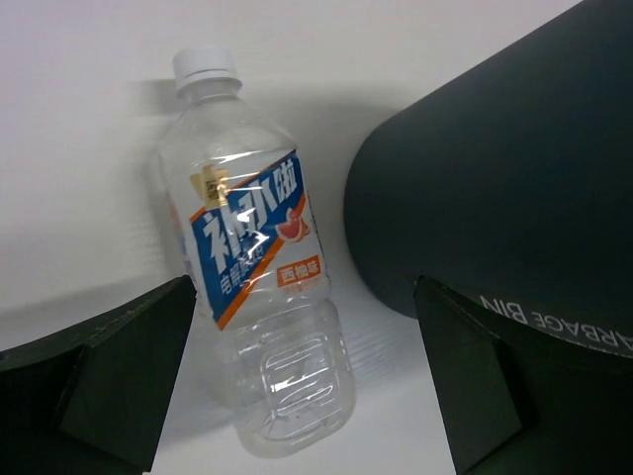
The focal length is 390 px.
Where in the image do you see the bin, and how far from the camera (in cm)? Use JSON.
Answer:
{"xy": [495, 178], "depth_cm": 14.2}

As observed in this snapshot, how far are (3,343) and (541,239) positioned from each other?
0.23 meters

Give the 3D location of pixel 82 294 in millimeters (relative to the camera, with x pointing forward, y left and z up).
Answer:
(194, 120, -28)

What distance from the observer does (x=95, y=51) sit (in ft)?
0.65

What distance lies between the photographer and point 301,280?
0.18 metres

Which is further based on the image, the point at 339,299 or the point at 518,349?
the point at 339,299

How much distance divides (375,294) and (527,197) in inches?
5.75

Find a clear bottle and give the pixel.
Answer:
(257, 257)

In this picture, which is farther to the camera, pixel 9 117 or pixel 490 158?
pixel 9 117

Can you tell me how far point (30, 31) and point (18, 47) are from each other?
1.0 cm

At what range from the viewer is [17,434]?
0.06m

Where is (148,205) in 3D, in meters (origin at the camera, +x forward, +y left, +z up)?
(0.208, 0.092, 0.018)

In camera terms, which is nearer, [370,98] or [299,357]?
[299,357]

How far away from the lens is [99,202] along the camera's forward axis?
0.649 feet

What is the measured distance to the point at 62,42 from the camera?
0.629 feet

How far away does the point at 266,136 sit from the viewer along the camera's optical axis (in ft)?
0.57

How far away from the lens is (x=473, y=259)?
0.16 meters

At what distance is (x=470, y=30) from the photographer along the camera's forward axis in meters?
0.32

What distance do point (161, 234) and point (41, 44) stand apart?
0.11 metres
